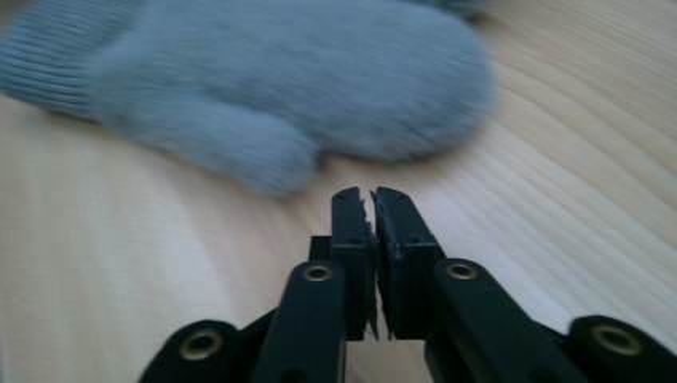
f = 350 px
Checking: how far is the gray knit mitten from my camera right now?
0.140 metres
